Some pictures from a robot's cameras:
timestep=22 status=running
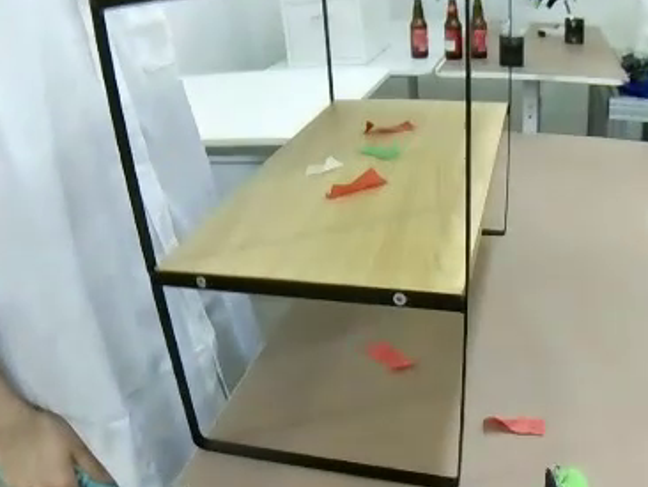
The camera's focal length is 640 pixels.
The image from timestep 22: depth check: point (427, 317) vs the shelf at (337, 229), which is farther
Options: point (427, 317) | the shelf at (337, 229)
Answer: point (427, 317)
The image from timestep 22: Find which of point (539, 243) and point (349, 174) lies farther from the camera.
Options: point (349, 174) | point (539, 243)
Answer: point (539, 243)
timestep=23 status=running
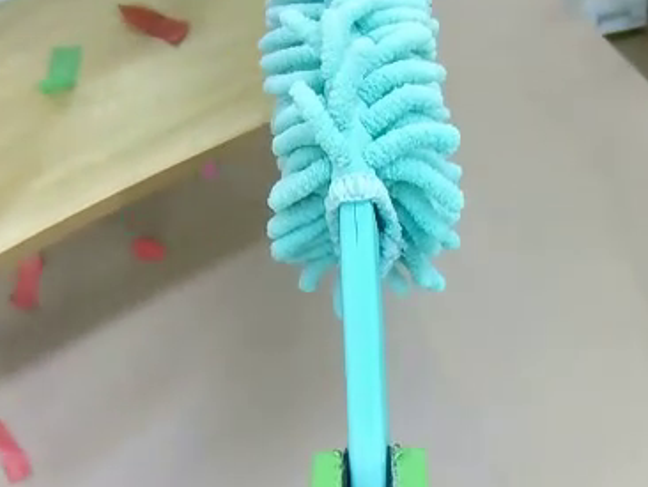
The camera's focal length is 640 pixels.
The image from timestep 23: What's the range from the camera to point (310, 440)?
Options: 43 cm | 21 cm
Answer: 43 cm
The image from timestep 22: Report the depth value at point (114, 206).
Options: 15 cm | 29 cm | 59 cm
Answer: 59 cm
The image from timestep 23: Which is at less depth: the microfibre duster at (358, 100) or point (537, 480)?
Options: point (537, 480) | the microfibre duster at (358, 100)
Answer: the microfibre duster at (358, 100)
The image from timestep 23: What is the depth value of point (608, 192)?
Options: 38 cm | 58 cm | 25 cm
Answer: 58 cm
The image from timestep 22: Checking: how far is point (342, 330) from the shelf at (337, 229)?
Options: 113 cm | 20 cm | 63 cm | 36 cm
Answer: 20 cm
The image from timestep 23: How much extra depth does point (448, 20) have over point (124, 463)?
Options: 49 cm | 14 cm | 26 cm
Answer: 26 cm
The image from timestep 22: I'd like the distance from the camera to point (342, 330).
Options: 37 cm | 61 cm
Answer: 61 cm
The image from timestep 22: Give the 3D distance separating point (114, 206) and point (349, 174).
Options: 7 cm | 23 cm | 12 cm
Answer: 23 cm
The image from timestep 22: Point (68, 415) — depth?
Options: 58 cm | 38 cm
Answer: 58 cm
